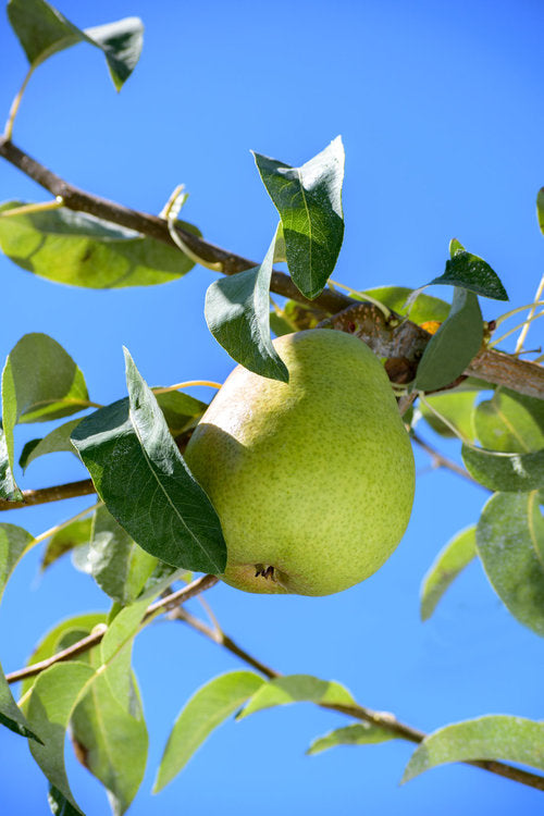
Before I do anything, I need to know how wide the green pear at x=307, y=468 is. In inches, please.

Approx. 3.1 in.

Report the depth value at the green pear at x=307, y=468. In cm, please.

Approx. 41.6 cm.

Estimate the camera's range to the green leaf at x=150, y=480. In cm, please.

Approx. 40.1 cm.

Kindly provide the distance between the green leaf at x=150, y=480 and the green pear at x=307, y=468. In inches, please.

Approx. 2.1 in.

